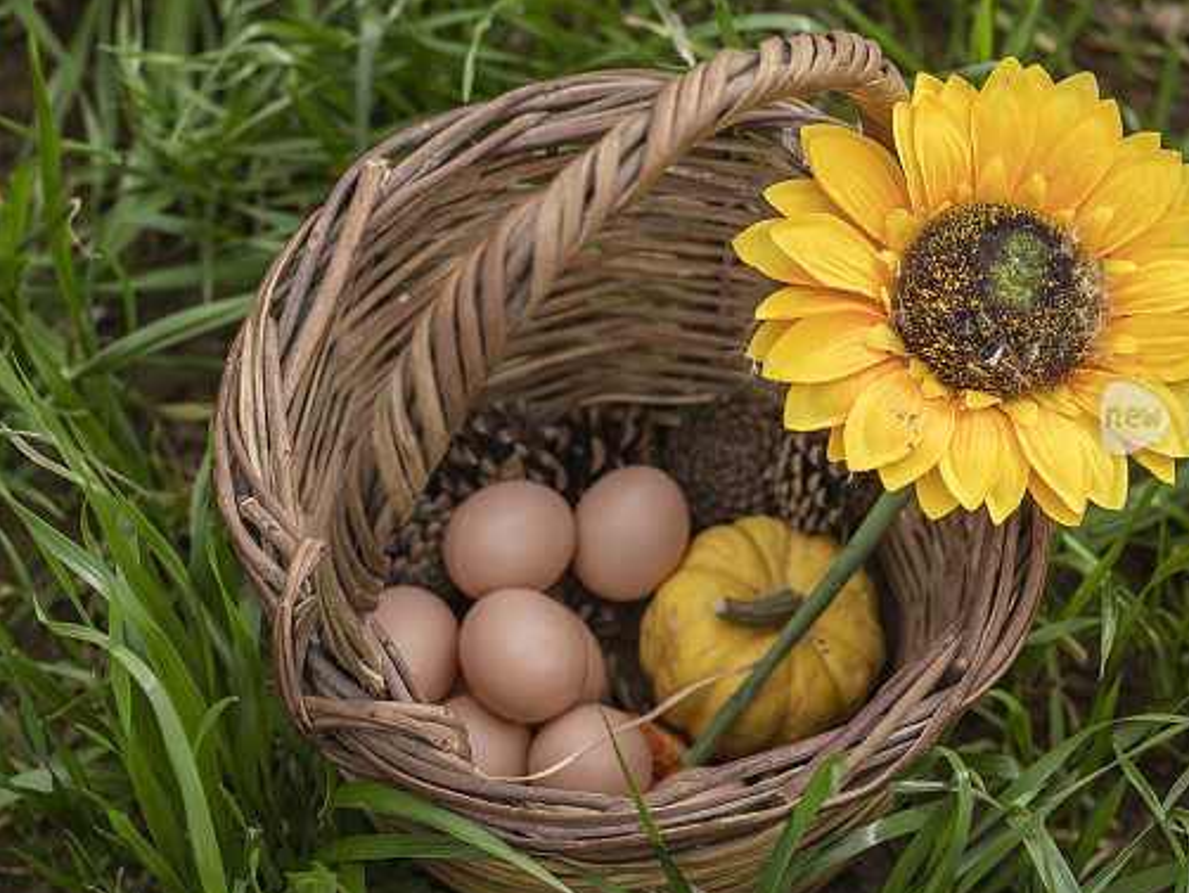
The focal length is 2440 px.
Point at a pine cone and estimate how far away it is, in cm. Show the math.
Location: (725, 460)
Endpoints: (692, 529), (754, 396)
Apparent size = sqrt((754 - 692)^2 + (529 - 396)^2) = 147 px
Real size: about 5.9 cm
Depth = focal length * real size / apparent size = 2440 * 5.9 / 147 = 97.9 cm
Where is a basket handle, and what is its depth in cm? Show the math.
Location: (586, 211)
Endpoints: (368, 425), (846, 31)
Apparent size = sqrt((846 - 368)^2 + (425 - 31)^2) = 619 px
Real size: about 19.8 cm
Depth = focal length * real size / apparent size = 2440 * 19.8 / 619 = 78.0 cm
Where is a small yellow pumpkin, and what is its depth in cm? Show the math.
Location: (735, 645)
Endpoints: (652, 598), (872, 678)
Apparent size = sqrt((872 - 652)^2 + (678 - 598)^2) = 234 px
Real size: about 8.9 cm
Depth = focal length * real size / apparent size = 2440 * 8.9 / 234 = 92.8 cm
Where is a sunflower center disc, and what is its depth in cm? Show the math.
Location: (998, 299)
Endpoints: (901, 275), (1100, 323)
Apparent size = sqrt((1100 - 901)^2 + (323 - 275)^2) = 205 px
Real size: about 6.8 cm
Depth = focal length * real size / apparent size = 2440 * 6.8 / 205 = 80.9 cm
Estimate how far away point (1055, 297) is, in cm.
81.4
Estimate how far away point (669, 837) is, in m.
0.782
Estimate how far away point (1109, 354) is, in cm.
81.3
